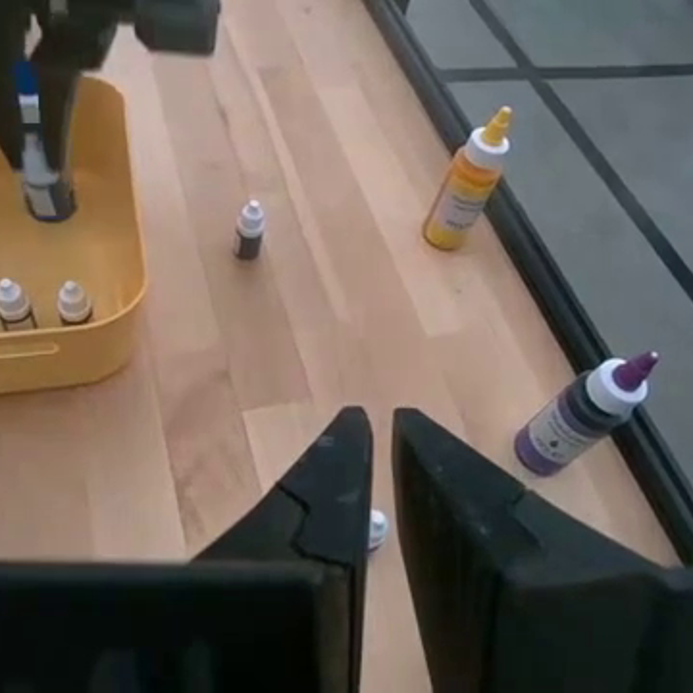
Q1. To start with the leftmost of the two items in the image, which should the arm pick up, the white-capped bottle located at 14,307 or the purple bottle located at 595,403?
A1. The white-capped bottle

Q2. If a push sent the purple bottle located at 595,403 sliding away from the white-capped bottle located at 14,307, which direction would it head from the camera's viewpoint, left or right?
A2. Right

